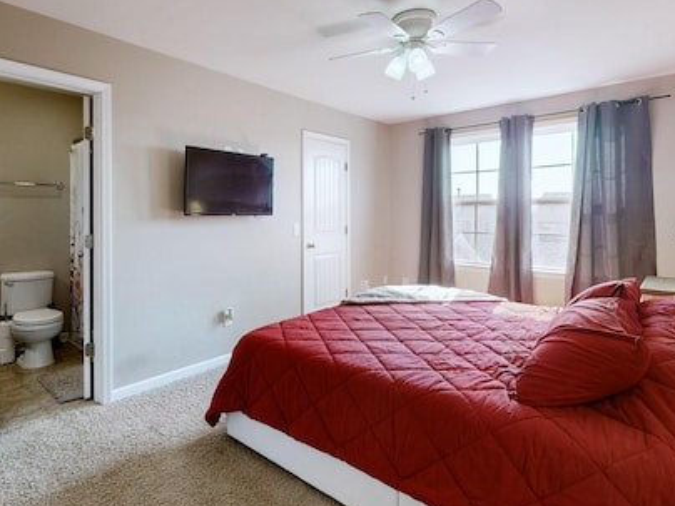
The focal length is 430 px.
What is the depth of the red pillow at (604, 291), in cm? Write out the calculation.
Edges: (572, 297), (641, 295)
Actual size ≈ 32.7 cm
Apparent size = √((641 − 572)² + (297 − 295)²) = 69 px
Distance = focal length × actual size ÷ apparent size = 430 × 32.7 ÷ 69 = 203.8 cm
